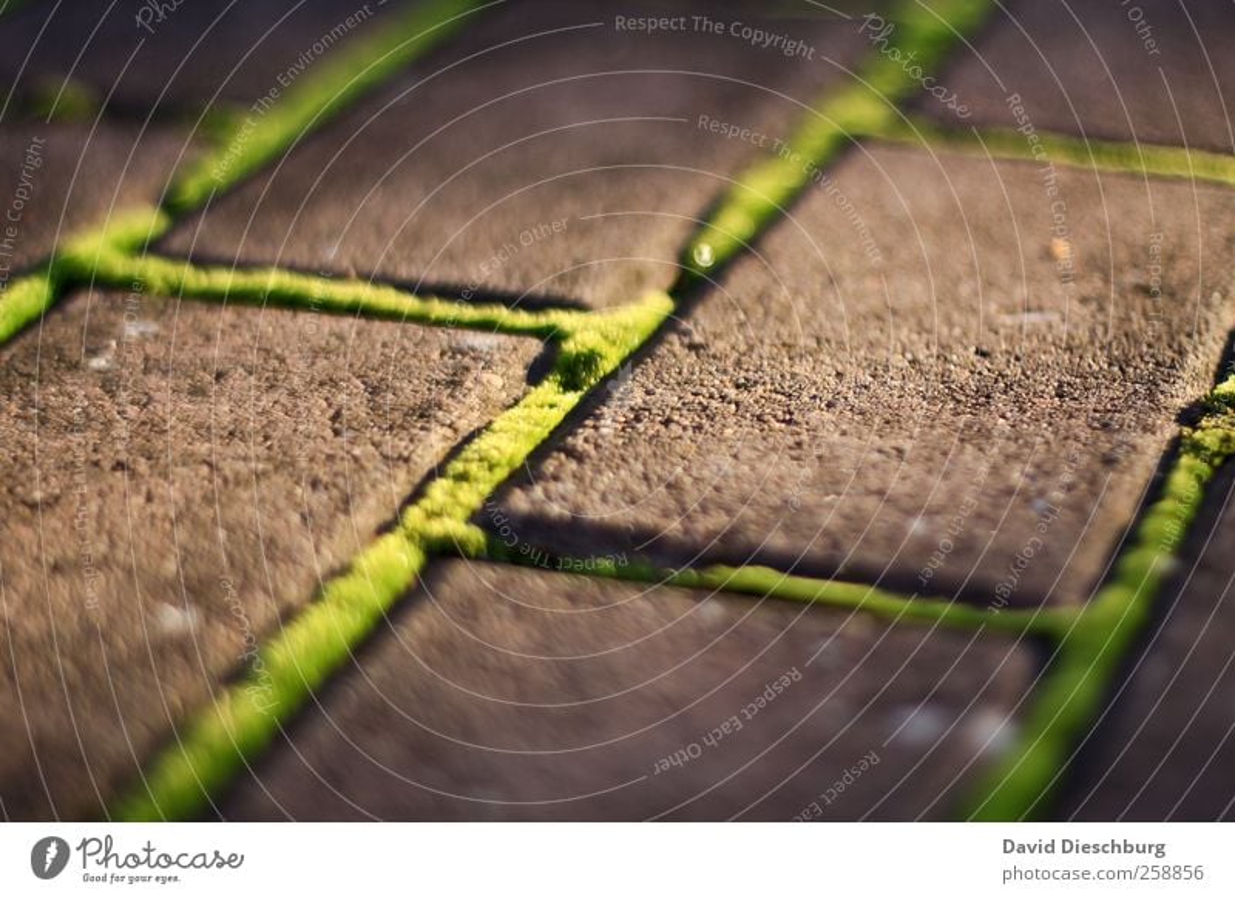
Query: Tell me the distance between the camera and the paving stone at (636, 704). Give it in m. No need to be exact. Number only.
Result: 0.28
